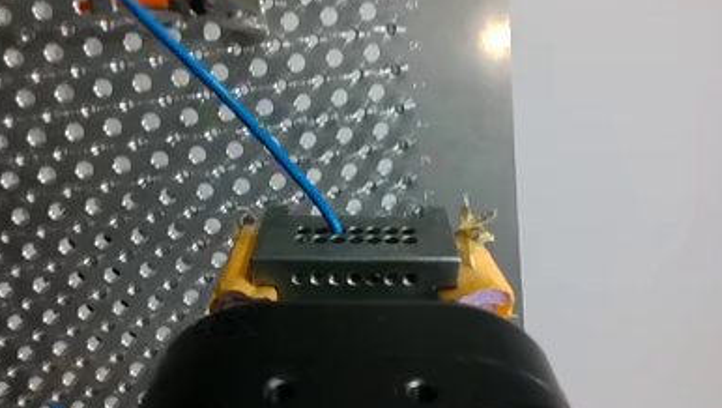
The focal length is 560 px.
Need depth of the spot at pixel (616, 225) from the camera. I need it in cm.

37.1 cm

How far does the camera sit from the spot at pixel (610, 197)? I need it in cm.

36.6 cm

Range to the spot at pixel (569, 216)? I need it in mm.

366 mm

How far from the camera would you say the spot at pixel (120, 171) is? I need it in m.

0.306 m

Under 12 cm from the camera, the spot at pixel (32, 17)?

No

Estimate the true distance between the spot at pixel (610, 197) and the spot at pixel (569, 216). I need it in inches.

1.1 in

